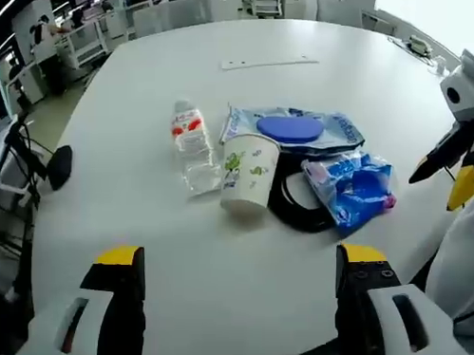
Input: How broad is the paper cup in centimeters? Tell me briefly.
Output: Best guess: 5.7 centimeters.
Input: The paper cup length in centimeters? Tell me briefly.
Output: My estimate is 9.2 centimeters.
